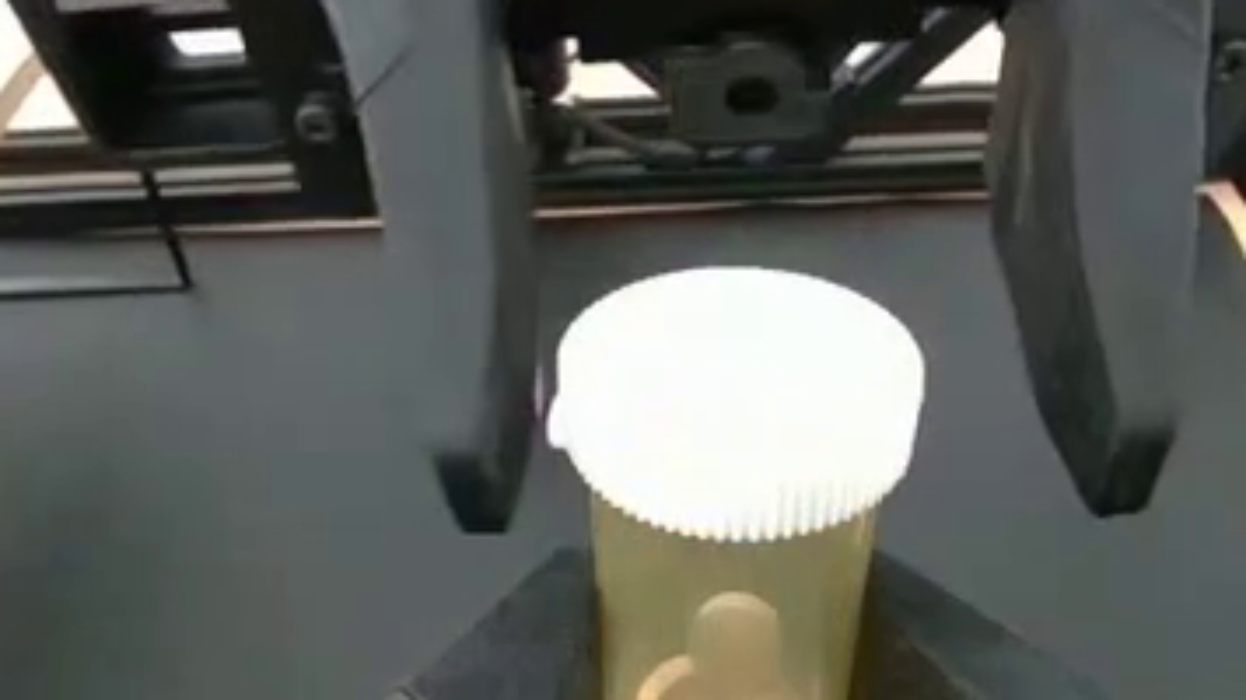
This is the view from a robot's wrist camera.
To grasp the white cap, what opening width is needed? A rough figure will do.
Approx. 28 mm.
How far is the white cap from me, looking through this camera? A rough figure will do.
Approx. 90 mm.
